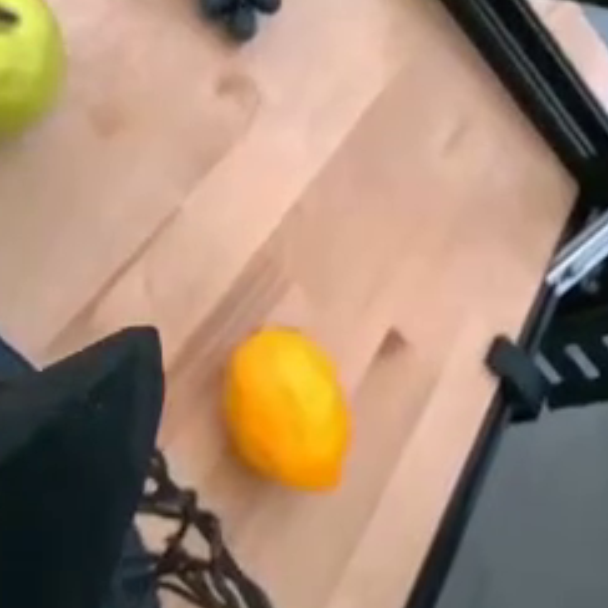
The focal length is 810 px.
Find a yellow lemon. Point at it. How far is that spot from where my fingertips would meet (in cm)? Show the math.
Where the fingertips would meet: pixel (442, 371), depth ≈ 11.0 cm
Yellow lemon: pixel (287, 409), depth ≈ 36.0 cm
Ahead = object depth − fingertip depth = 36.0 − 11.0 = 25.0 cm
Right of the fingertips ≈ -4.6 cm
Down from the fingertips ≈ 6.1 cm
Straight-line distance = √(ahead² + right² + down²) = √(25.0² + (-4.6)² + 6.1²) = 26.1 cm
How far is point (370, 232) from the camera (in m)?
0.490
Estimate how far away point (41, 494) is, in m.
0.077
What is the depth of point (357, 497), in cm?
42.7
